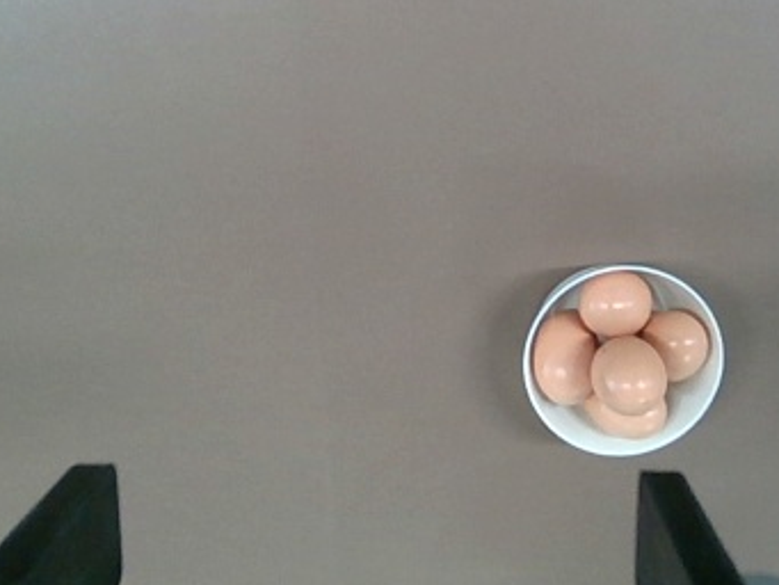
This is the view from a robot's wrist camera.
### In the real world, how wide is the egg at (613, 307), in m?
0.043 metres

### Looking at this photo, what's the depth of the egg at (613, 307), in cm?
50.8 centimetres

